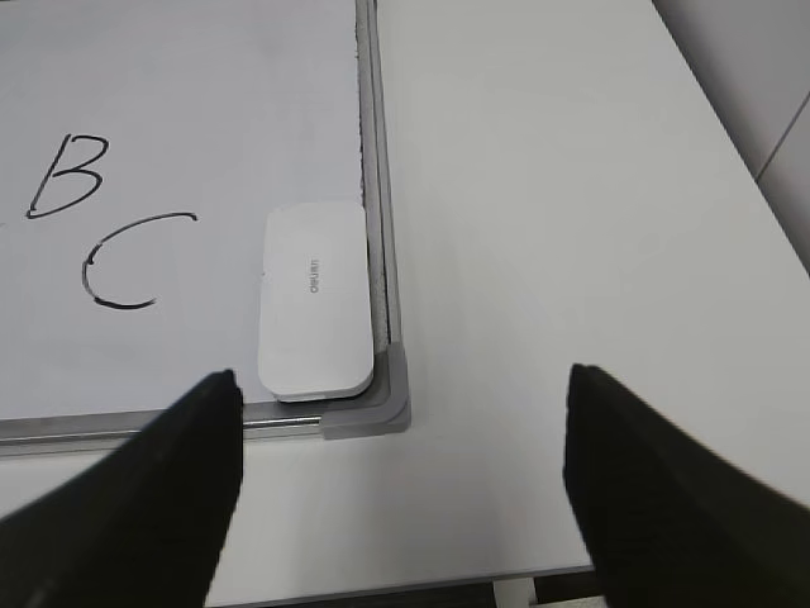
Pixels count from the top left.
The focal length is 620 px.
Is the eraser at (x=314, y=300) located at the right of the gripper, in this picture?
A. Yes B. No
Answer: B
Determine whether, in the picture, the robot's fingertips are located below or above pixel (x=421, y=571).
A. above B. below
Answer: A
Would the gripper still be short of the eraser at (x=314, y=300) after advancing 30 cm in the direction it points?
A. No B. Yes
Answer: A
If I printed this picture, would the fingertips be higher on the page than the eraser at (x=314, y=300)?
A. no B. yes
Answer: A
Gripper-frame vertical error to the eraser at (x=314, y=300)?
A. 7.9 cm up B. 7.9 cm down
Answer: B
